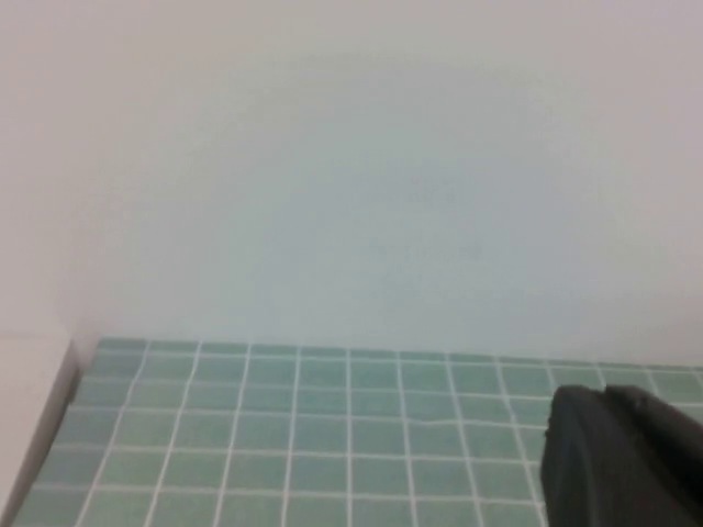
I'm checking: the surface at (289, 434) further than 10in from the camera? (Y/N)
Y
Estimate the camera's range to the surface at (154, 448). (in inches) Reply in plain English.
21in.
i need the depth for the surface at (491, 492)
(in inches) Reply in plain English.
Approximately 20in.
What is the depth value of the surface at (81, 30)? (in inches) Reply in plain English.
Looks like 18in.
